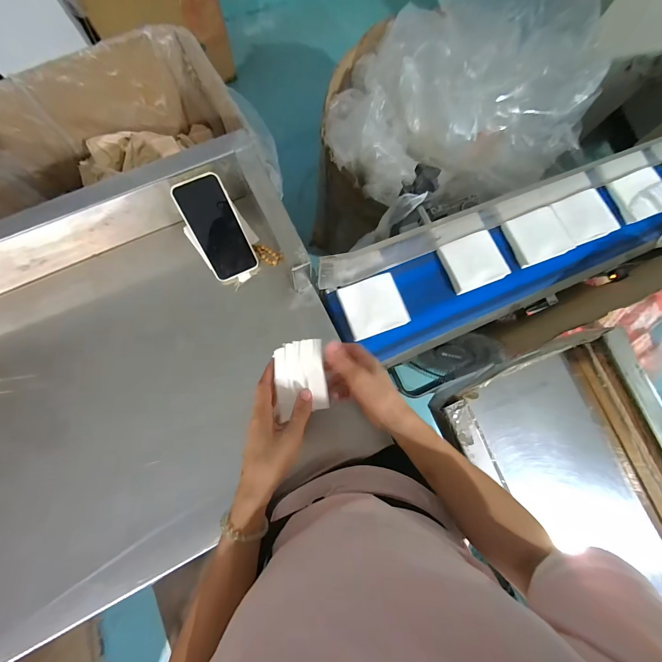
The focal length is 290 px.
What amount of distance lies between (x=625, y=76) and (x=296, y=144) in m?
1.326

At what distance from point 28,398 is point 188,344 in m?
0.247

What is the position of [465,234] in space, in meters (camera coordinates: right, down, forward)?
(0.245, -0.175, 0.536)

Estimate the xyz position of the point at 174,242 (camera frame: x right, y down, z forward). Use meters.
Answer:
(-0.269, -0.152, 0.508)

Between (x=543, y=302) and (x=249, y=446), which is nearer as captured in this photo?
(x=249, y=446)

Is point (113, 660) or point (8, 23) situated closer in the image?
point (8, 23)

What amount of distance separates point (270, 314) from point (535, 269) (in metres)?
0.497

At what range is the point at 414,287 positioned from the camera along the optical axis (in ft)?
1.691

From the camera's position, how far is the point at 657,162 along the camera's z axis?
60.7cm

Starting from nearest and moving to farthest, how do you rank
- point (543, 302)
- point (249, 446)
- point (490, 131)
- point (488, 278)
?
point (249, 446), point (488, 278), point (543, 302), point (490, 131)

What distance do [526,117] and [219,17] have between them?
1.304 meters

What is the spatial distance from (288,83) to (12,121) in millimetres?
1114

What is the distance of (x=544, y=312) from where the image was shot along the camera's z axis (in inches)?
22.10

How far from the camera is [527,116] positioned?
0.685 meters

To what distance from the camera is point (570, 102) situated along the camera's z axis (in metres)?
0.667

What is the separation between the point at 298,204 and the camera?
1.376 metres

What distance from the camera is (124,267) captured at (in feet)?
1.636

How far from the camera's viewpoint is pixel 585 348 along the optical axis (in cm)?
46.7

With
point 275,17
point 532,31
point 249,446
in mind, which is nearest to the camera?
point 249,446

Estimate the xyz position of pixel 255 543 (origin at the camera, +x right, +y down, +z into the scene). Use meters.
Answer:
(-0.085, 0.240, 0.333)

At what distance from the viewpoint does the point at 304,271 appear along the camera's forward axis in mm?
506

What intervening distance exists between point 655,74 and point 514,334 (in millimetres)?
1323

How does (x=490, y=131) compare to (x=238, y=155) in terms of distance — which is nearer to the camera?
(x=238, y=155)
